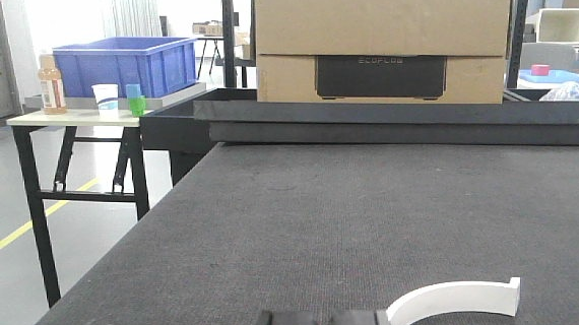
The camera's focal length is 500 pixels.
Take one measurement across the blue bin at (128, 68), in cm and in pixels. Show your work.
True size ≈ 45.2 cm
Edge pixels: (57, 68), (195, 68)
Apparent size = 195 − 57 = 138 px
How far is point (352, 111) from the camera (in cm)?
92.3
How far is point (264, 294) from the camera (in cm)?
44.6
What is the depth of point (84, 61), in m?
1.439
